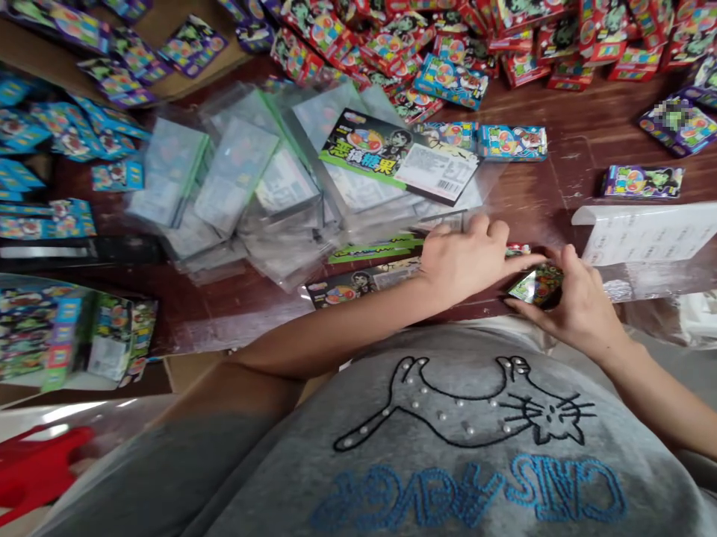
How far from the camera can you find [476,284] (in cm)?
21.9

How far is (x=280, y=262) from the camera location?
40.9cm

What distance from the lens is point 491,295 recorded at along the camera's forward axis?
0.282 m

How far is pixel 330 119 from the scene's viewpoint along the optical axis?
0.320 metres

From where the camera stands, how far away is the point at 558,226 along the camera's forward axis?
0.242 metres

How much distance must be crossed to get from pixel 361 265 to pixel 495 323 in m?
0.225

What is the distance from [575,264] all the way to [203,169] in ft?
1.670

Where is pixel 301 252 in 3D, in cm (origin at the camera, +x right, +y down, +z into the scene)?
(-7.2, -2.8, 38.4)

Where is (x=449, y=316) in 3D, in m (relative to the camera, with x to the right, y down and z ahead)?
(0.123, 0.089, 0.313)

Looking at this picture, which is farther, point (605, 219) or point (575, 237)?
point (575, 237)

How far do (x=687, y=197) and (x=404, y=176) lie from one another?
1.138 ft

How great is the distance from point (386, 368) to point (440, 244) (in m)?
0.156

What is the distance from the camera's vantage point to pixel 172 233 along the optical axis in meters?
0.478

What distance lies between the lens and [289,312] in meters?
0.422

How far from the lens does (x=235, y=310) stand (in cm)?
46.3

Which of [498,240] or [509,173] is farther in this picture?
[509,173]

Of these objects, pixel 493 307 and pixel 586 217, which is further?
pixel 493 307

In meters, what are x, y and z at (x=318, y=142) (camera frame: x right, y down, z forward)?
(-0.043, -0.203, 0.330)

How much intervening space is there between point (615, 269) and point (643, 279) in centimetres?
3.7

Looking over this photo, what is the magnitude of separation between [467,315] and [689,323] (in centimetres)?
62.1

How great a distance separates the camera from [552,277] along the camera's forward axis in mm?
237
